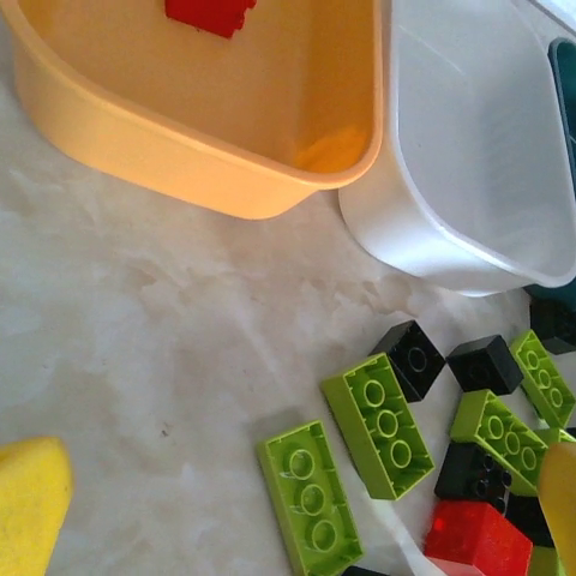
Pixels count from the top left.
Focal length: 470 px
### which way would the small red plastic brick at (471, 540) have to go, left or right, to be in the middle of the frame horizontally?
left

### Horizontally in the photo, is the path from the orange-yellow tray at (255, 120) to the white plastic tray at (466, 204) to the right or to the left?
right

### do the fingertips undershoot the small red plastic brick at (471, 540) when the gripper goes 200 millimetres forward? Reply YES or NO.
NO

### Looking at the white plastic tray at (466, 204), would the small red plastic brick at (471, 540) have to come closer to the camera or go farther from it to end up there?
farther

### The gripper should steer clear of the orange-yellow tray at (255, 120). Does that mean moving down or up in the image?
down

### Image-space vertical direction needed to move the orange-yellow tray at (255, 120) onto the small red plastic brick at (471, 540): up or down?
down

